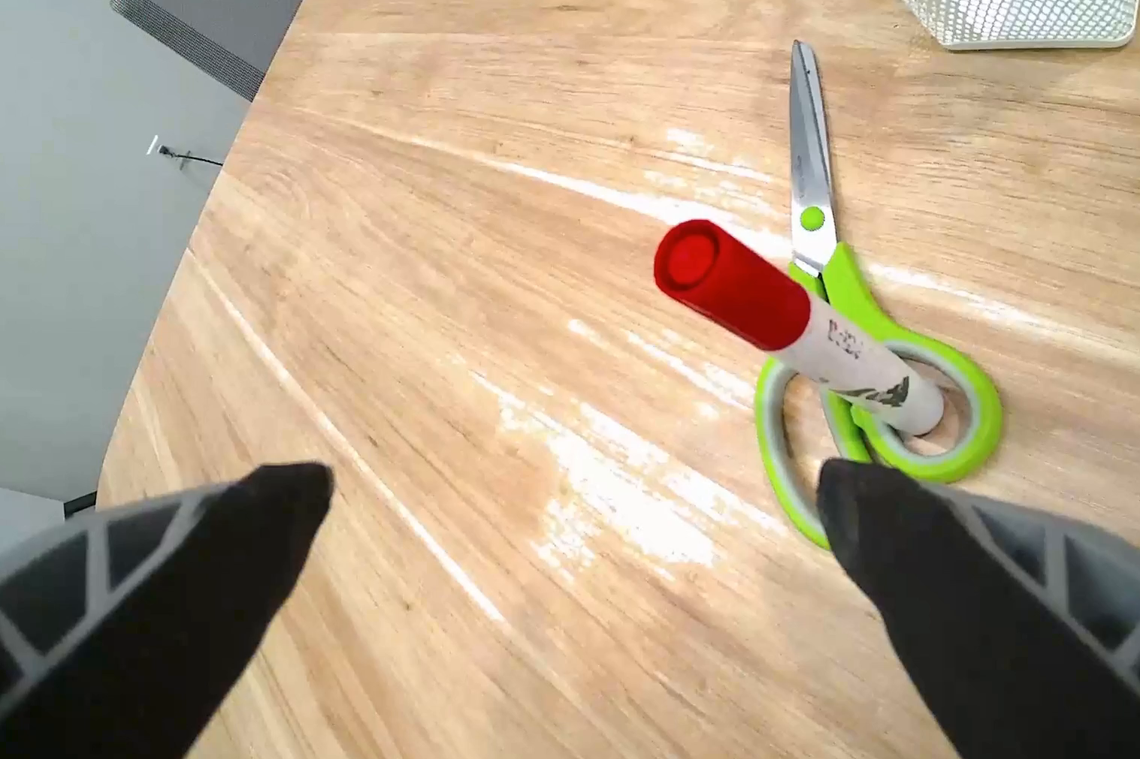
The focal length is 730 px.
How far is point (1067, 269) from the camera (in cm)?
21.2
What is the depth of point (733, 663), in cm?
24.0
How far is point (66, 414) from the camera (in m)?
2.358
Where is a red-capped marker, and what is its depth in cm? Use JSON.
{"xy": [713, 272], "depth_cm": 13.6}
